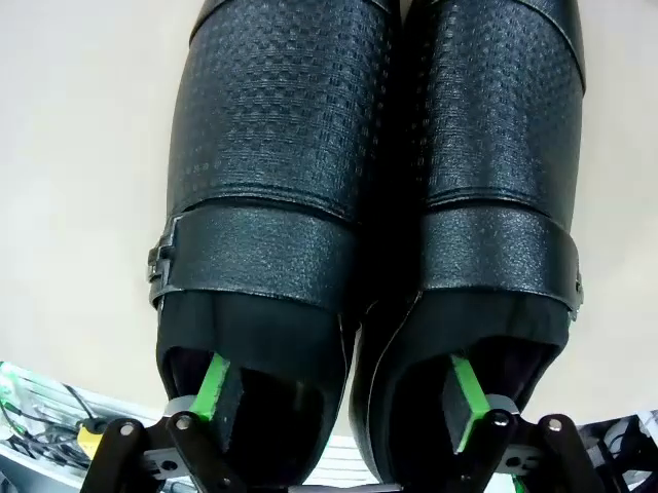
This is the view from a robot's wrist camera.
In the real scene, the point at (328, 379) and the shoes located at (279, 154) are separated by 6.7 cm, point to point.
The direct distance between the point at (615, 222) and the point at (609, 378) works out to 13.7 cm.
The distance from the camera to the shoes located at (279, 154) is 10.4 cm.
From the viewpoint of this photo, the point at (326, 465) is 47.6 cm away.
